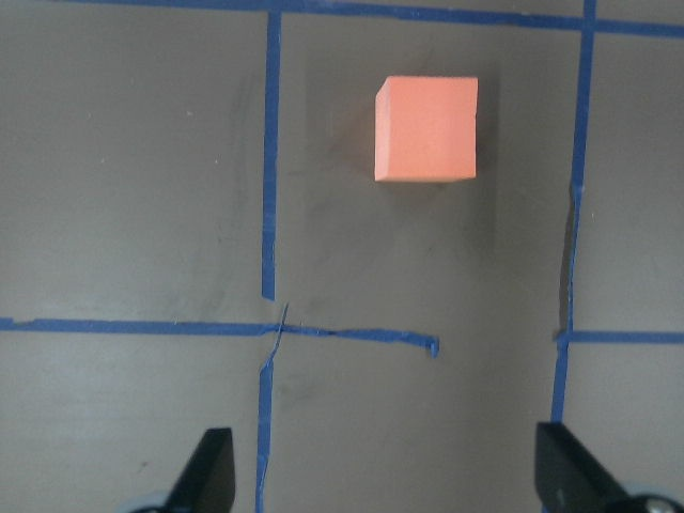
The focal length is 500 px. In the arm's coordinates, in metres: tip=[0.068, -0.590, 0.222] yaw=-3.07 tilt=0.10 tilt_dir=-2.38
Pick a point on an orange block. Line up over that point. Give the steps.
Orange block: pixel (423, 112)
Going straight down, the gripper lands at: (341, 320)
Gap right in the image ≈ 0.051 m
Gap up in the image ≈ 0.142 m
Image right, in the arm's axes = (cos(yaw), sin(yaw)) = (cos(-3.07), sin(-3.07)) = (-0.997, -0.072)
Image up, in the arm's axes = (-sin(yaw), cos(yaw)) = (0.072, -0.997)
Move = gap right × image right + gap up × image up = 0.051 × (-0.997, -0.072) + 0.142 × (0.072, -0.997) = (-0.041, -0.145) m
New position = tip + move = (0.068, -0.590) + (-0.041, -0.145) = (0.027, -0.735) m
Distance to move = √((-0.041)² + (-0.145)²) = 0.151 m
Lined up already (within 0.02 m)? 0.151 ≥ 0.02, so no
